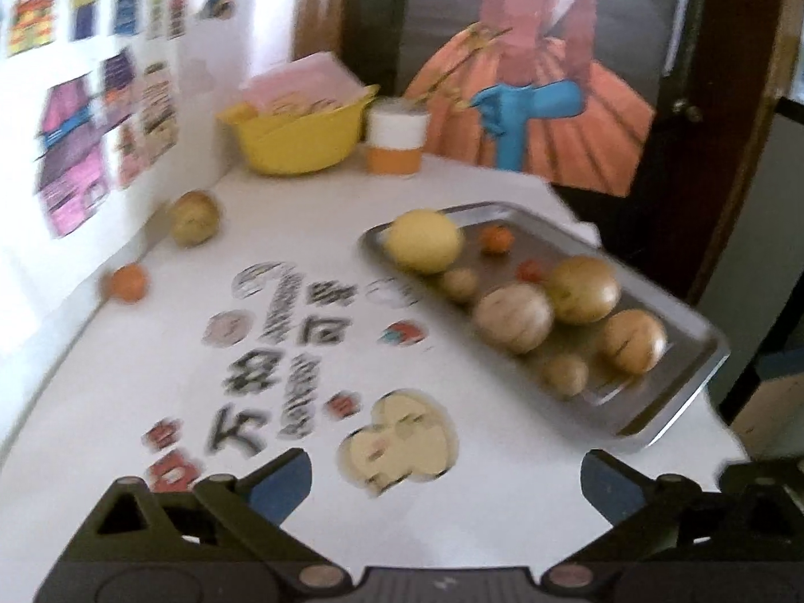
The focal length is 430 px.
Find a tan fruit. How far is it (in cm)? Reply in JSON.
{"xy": [196, 218], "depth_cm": 32.5}
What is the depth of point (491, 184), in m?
0.575
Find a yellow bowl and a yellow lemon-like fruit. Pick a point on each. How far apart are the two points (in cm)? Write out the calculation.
Yellow bowl: pixel (306, 136), depth: about 44.8 cm
Yellow lemon-like fruit: pixel (424, 238), depth: about 32.6 cm
Difference in the image plane: about 22.9 cm
Depth difference = 44.8 - 32.6 = 12.2 cm
Straight-line distance = sqrt(difference in the image plane^2 + depth difference^2) = sqrt(22.9^2 + 12.2^2) = 25.9 cm
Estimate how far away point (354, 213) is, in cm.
44.0
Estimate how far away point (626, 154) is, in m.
0.879
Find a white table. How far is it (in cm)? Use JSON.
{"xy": [489, 181], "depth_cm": 58.5}
